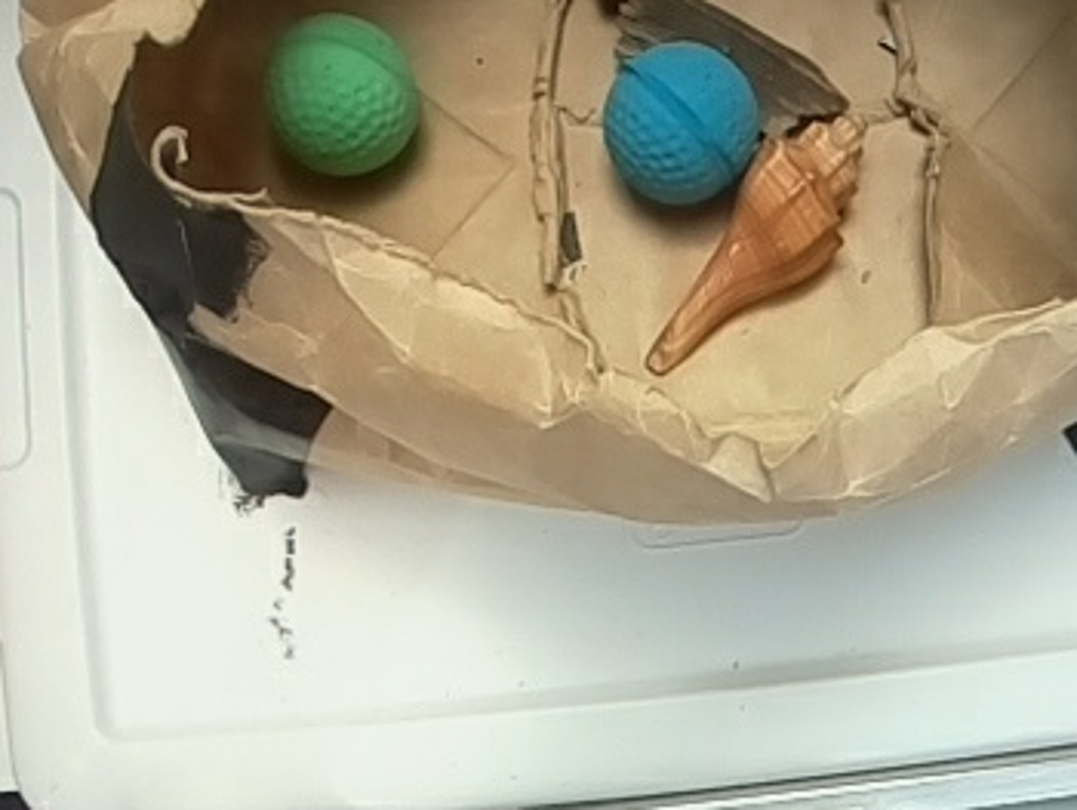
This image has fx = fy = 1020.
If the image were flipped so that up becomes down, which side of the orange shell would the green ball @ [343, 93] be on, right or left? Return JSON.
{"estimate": "left"}
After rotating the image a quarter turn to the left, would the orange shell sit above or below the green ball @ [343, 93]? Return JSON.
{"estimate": "above"}
